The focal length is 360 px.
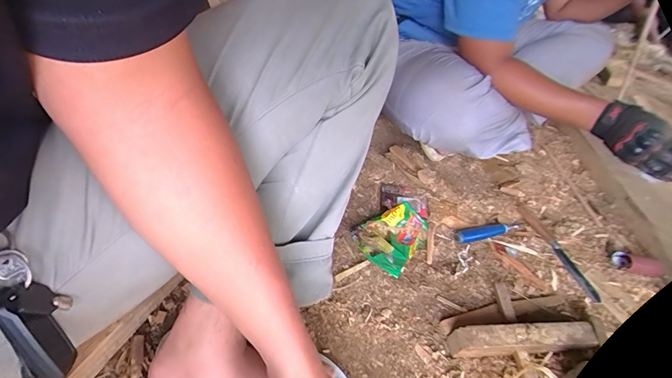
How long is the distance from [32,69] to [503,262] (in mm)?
639

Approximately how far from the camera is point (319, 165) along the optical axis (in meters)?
0.352

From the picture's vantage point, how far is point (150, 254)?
0.306 metres

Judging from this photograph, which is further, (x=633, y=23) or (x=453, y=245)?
(x=633, y=23)

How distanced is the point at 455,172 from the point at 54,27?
0.797 meters

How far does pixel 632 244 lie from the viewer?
0.686m

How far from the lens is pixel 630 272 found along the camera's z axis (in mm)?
590

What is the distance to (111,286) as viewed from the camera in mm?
296

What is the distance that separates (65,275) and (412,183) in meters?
0.600

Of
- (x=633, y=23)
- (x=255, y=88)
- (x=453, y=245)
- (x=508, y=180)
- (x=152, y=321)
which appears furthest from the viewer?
(x=633, y=23)

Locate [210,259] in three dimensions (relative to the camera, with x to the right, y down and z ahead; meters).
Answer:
(-0.088, 0.050, 0.255)

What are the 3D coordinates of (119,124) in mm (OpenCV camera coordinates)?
(-128, -38, 213)

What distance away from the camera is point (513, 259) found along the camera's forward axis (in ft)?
2.002

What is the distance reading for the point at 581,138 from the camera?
34.71 inches

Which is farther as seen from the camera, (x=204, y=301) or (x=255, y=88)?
(x=204, y=301)

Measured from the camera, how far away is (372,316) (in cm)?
54.1

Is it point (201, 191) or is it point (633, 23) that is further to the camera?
point (633, 23)

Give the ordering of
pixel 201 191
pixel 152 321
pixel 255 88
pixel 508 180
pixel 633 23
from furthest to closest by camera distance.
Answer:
pixel 633 23
pixel 508 180
pixel 152 321
pixel 255 88
pixel 201 191

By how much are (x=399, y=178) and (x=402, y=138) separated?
0.188m

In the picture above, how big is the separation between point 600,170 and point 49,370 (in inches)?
38.14

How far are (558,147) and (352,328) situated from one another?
28.12 inches

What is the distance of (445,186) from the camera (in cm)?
73.4

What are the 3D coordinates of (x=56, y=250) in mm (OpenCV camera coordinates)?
(-206, 46, 267)
